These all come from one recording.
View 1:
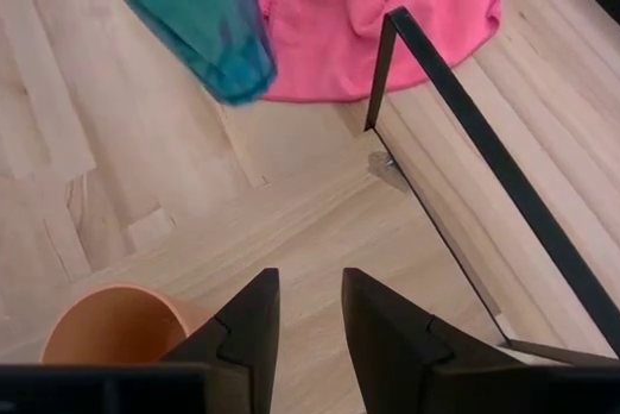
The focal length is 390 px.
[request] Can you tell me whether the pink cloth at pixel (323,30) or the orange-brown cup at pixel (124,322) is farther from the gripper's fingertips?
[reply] the pink cloth
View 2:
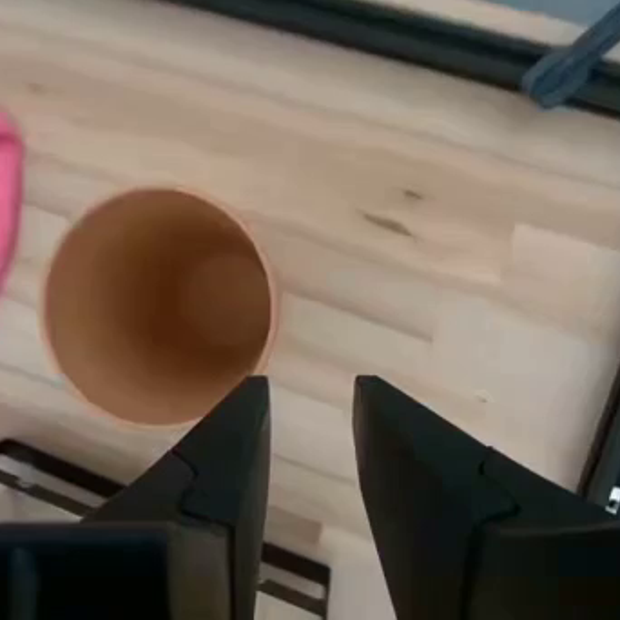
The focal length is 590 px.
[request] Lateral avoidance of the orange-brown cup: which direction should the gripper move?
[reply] right
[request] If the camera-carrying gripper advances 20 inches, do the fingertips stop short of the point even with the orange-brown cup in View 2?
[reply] no
